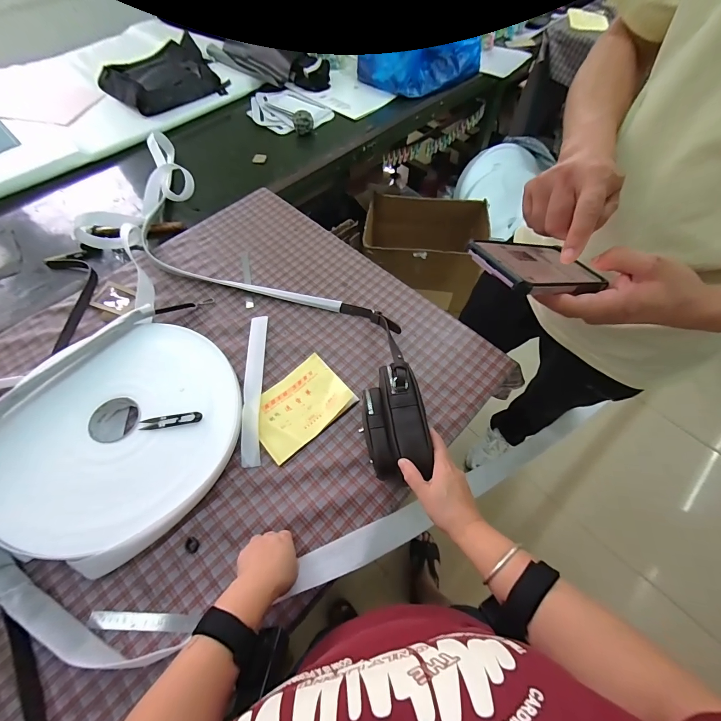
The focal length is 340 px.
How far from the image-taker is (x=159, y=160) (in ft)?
3.385

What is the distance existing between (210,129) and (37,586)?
1326 mm

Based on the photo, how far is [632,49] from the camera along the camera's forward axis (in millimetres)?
432

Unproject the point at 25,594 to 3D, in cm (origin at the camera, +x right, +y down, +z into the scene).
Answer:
(-45.7, 31.8, 45.7)

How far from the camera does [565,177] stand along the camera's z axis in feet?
1.133

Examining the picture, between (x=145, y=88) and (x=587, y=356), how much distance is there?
160.7 centimetres

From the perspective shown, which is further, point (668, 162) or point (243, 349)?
point (243, 349)

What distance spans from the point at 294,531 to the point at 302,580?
64 mm

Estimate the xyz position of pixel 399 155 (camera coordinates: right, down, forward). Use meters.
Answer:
(0.199, -1.048, 1.717)

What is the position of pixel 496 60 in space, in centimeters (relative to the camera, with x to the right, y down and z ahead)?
(58.1, -128.4, 143.4)

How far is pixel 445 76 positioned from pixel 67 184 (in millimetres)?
1338

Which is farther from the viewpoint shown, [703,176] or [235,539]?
[235,539]

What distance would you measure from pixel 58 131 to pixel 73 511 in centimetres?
133.6

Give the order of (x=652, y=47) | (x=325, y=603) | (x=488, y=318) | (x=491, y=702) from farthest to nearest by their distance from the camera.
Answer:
(x=325, y=603)
(x=488, y=318)
(x=652, y=47)
(x=491, y=702)

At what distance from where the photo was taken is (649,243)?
16.16 inches

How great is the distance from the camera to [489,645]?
210 mm

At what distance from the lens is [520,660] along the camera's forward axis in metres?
0.198

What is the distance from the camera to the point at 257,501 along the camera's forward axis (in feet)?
1.752

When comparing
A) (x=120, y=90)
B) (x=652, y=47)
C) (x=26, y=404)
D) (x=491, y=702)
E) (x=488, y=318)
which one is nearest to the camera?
(x=491, y=702)

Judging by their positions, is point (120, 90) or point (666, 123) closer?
point (666, 123)

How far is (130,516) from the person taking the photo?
487 millimetres

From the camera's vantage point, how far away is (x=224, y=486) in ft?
1.788

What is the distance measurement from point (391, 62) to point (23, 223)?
1.309 metres
